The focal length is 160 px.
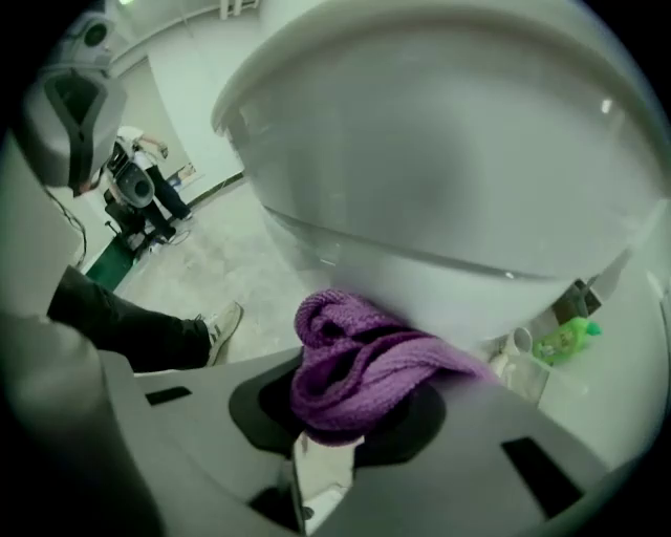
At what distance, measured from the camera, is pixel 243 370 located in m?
0.063

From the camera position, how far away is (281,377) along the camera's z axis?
64mm

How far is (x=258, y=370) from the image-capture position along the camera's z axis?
66 millimetres

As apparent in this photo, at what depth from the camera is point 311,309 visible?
0.096 metres
